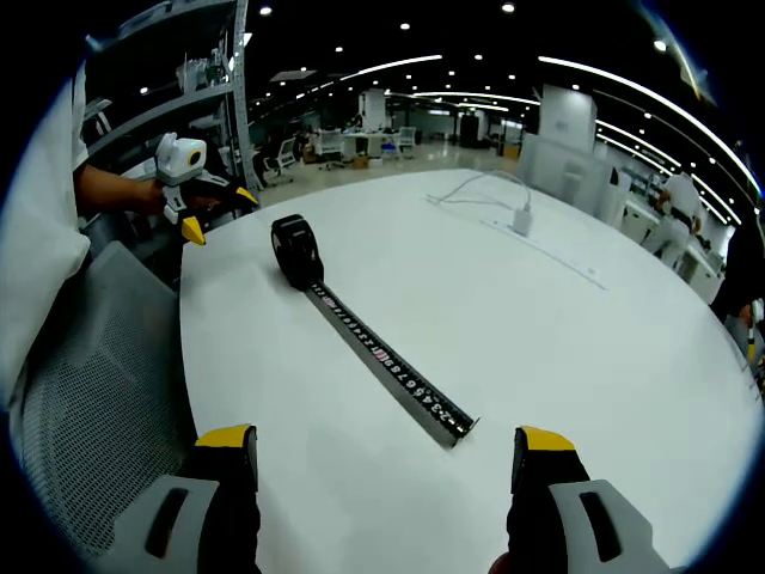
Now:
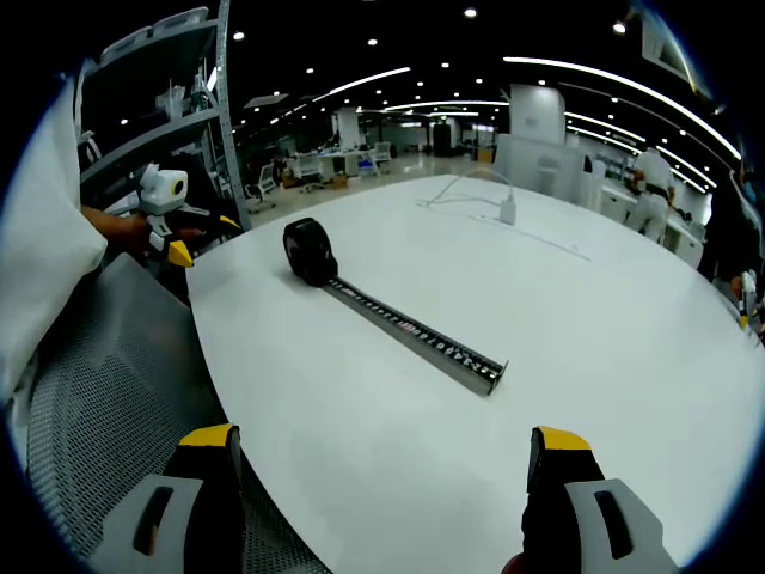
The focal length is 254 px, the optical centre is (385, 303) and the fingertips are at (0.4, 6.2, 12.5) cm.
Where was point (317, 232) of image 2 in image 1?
[303, 232]
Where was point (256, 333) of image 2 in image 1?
[232, 337]
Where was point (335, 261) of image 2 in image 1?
[321, 263]
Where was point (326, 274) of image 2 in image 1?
[311, 277]
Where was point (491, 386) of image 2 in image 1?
[455, 441]
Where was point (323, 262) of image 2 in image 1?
[307, 264]
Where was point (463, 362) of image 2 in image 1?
[431, 409]
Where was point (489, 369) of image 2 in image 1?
[457, 421]
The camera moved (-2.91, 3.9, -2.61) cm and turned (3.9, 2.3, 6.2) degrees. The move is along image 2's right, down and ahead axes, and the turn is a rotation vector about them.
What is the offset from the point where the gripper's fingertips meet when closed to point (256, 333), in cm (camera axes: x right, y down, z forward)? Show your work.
In image 1: (232, 337)
Lens distortion: too large to triangulate
Estimated depth ≈ 26.2 cm
Right of the camera ≈ -14.7 cm
Down from the camera ≈ 3.4 cm
Offset = (right, down, depth) − fingertips = (-14.7, 3.4, 26.2) − (0.4, 6.2, 12.5) = (-15.1, -2.8, 13.7) cm
Would the fingertips close on that exact spot? no
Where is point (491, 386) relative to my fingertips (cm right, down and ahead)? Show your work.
In image 1: (455, 441)
Lens distortion: too large to triangulate
Estimated depth ≈ 18.2 cm
Right of the camera ≈ 8.5 cm
Down from the camera ≈ 6.6 cm
Offset = (right, down, depth) − fingertips = (8.5, 6.6, 18.2) − (0.4, 6.2, 12.5) = (8.1, 0.4, 5.7) cm
Would the fingertips close on that exact spot? no
